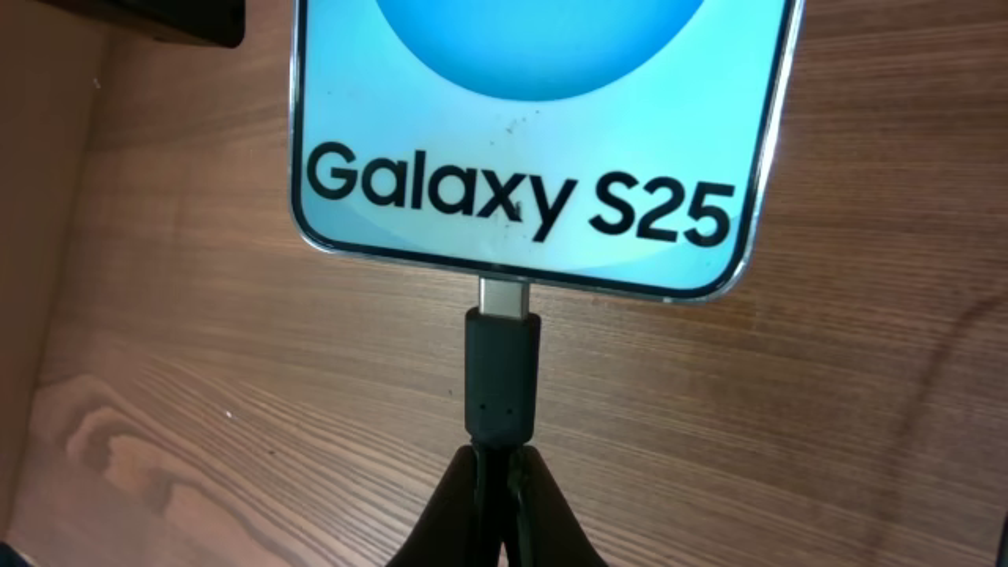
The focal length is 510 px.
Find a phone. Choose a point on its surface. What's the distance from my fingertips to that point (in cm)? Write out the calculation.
Where the fingertips would meet: at (497, 469), depth: about 9.5 cm
Phone: at (533, 136), depth: about 7.4 cm
Ahead = object depth - fingertip depth = 7.4 - 9.5 = -2.1 cm
Right of the fingertips: about 0.5 cm
Down from the fingertips: about -5.6 cm
Distance = sqrt(ahead^2 + right^2 + down^2) = sqrt((-2.1)^2 + 0.5^2 + (-5.6)^2) = 6.0 cm
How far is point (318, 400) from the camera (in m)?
0.409
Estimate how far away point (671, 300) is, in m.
0.074
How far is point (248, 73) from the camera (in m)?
0.520
